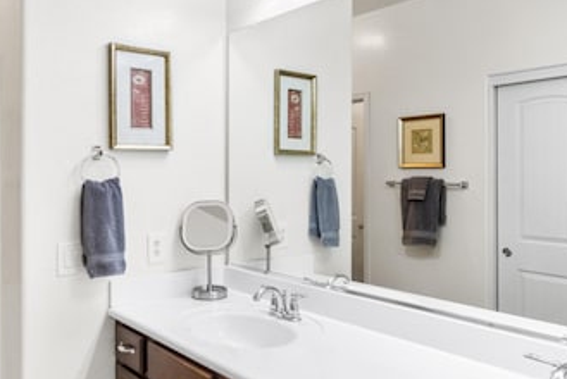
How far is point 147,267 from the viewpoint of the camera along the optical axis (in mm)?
2061

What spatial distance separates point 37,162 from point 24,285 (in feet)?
1.37

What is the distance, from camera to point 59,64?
1.81 meters

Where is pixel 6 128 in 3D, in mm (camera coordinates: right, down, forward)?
(-1017, -224, 1884)

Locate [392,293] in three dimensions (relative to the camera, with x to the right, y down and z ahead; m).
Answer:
(0.33, 0.32, 1.67)

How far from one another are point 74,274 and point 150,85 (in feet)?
2.51

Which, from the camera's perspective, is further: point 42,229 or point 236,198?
point 236,198

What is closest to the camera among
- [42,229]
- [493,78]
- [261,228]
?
[493,78]

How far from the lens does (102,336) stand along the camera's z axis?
1940 millimetres

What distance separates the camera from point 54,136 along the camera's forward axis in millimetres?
1802

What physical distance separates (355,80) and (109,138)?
92 centimetres

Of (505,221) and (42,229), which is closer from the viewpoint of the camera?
(505,221)

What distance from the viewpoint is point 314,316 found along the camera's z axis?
1.85m

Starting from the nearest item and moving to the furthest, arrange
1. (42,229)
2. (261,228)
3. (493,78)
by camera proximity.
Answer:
1. (493,78)
2. (42,229)
3. (261,228)

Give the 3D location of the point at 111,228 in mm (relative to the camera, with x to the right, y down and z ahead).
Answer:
(-613, 136, 1841)

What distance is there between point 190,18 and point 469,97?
4.03 ft

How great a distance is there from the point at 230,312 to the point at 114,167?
2.25ft

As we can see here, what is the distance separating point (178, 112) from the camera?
7.01 ft

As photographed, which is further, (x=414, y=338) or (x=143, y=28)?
(x=143, y=28)

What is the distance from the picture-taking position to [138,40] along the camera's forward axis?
2.02 metres

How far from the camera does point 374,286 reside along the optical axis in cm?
172

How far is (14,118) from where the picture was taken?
71.1 inches

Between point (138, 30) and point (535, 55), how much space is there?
4.58 ft
